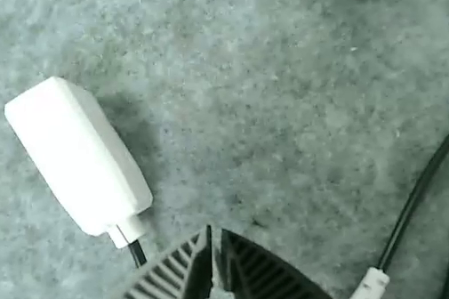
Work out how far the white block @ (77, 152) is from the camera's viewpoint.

That's 12.4 centimeters.

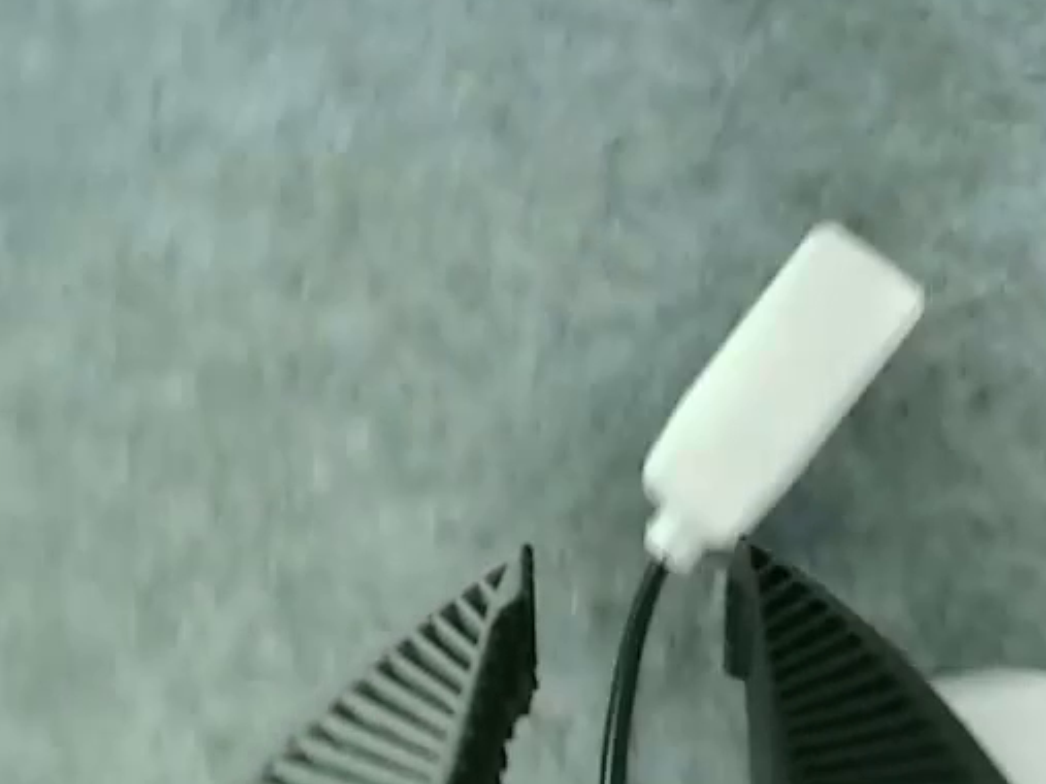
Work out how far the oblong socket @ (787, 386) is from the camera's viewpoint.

That's 14.1 centimeters.

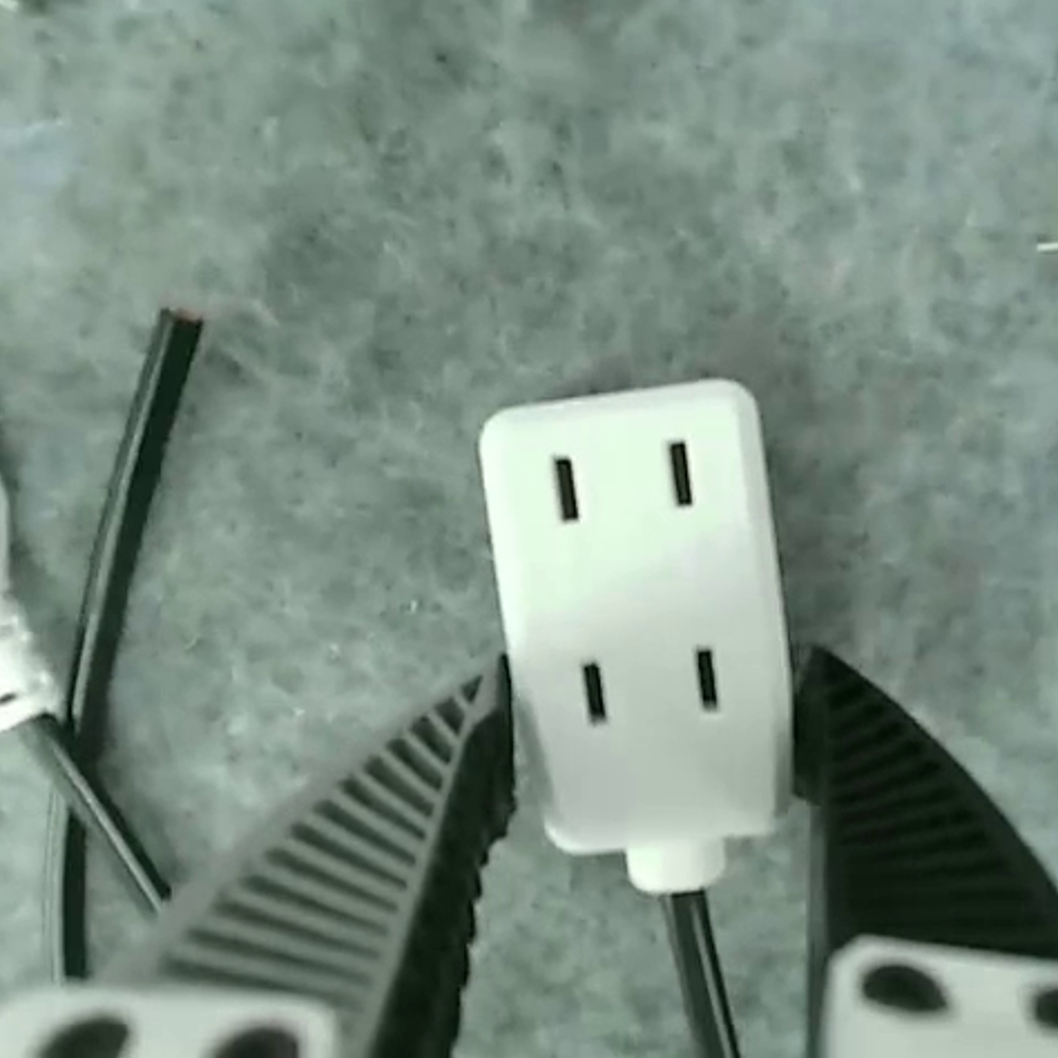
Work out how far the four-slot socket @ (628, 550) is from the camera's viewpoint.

That's 10.4 centimeters.

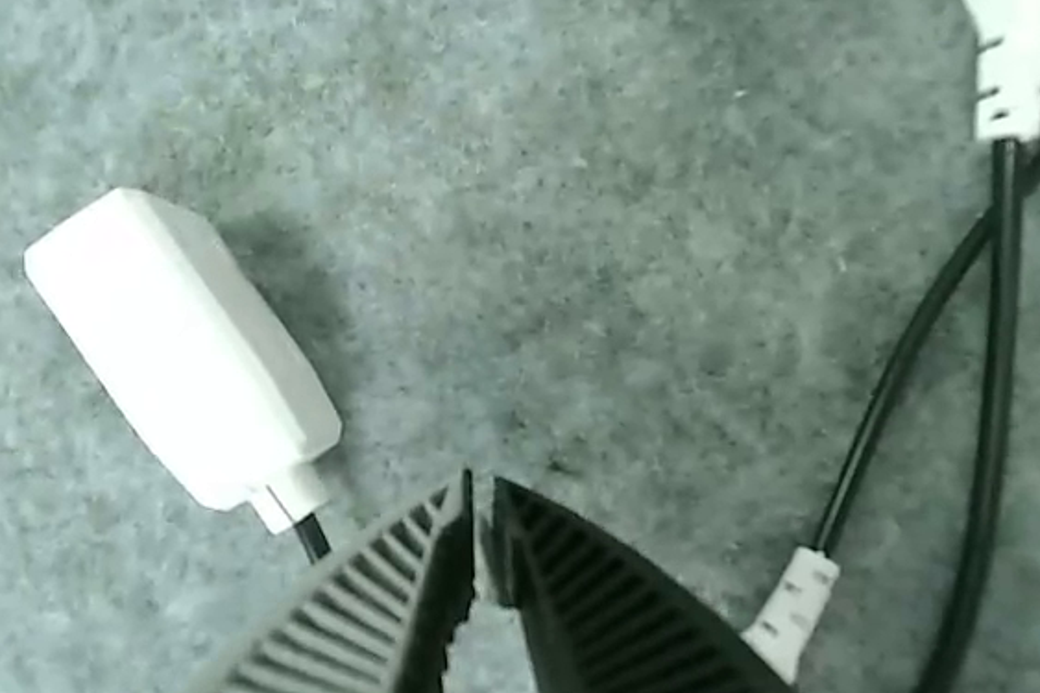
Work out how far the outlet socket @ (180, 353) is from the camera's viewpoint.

That's 12.5 centimeters.

